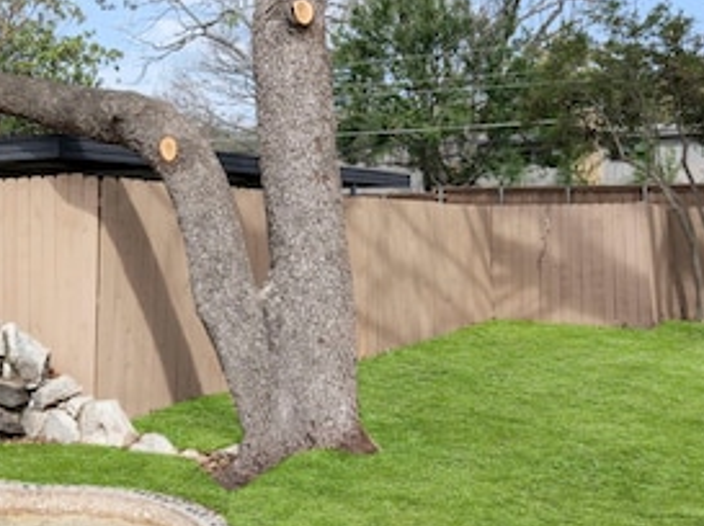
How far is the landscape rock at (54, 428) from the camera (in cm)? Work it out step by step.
Edge pixels: (22, 425), (79, 426)
Real size ≈ 37.0 cm
Apparent size = √((79 - 22)² + (426 - 425)²) = 57 px
Focal length ≈ 880 px
Distance = focal length · real size / apparent size = 880 · 37.0 / 57 = 571.2 cm
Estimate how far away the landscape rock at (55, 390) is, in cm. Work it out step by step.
Edge pixels: (29, 404), (76, 381)
Real size ≈ 34.8 cm
Apparent size = √((76 - 29)² + (404 - 381)²) = 52 px
Distance = focal length · real size / apparent size = 880 · 34.8 / 52 = 588.9 cm
